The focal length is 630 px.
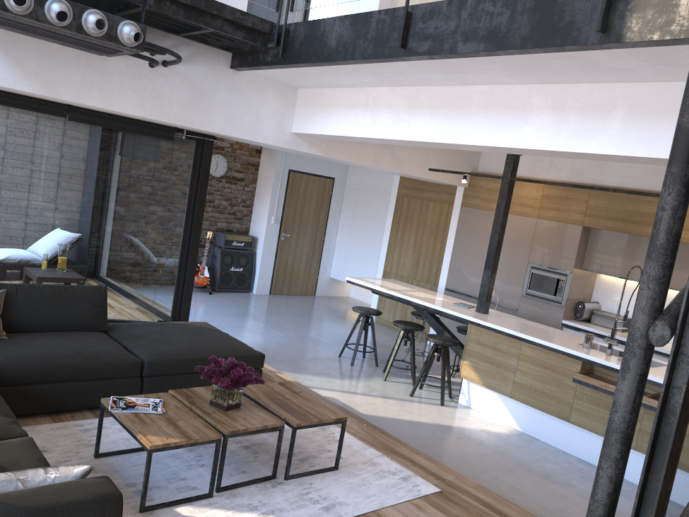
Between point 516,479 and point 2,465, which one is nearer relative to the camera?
point 2,465

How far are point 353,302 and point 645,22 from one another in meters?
8.54

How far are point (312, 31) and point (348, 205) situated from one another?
245 inches

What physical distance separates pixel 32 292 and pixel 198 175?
2.42 meters

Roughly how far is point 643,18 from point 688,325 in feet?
9.82

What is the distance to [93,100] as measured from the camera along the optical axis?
17.0 ft

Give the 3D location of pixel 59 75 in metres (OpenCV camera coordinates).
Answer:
(-2.25, -1.44, 4.97)

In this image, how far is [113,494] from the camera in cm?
210

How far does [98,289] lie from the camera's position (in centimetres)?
478

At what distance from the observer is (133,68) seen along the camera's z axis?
5341 millimetres

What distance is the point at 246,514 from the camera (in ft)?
10.5

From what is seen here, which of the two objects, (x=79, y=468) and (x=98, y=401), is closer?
(x=79, y=468)

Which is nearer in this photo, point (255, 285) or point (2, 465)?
point (2, 465)

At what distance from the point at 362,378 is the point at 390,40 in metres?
3.62

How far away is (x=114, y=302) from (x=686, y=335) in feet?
21.0

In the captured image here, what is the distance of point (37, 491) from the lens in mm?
2029

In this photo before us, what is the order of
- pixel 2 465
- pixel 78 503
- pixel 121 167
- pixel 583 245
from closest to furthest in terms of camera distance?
pixel 78 503
pixel 2 465
pixel 121 167
pixel 583 245

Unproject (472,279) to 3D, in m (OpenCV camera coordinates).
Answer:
(1.71, 0.28, 8.38)

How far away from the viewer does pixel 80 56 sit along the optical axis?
505 centimetres

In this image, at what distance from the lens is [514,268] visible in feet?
26.0

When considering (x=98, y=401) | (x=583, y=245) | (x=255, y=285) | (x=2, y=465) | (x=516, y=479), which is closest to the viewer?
(x=2, y=465)

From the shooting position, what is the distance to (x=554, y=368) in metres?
5.52

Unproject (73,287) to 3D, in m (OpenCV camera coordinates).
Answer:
(-2.02, 0.22, 4.67)
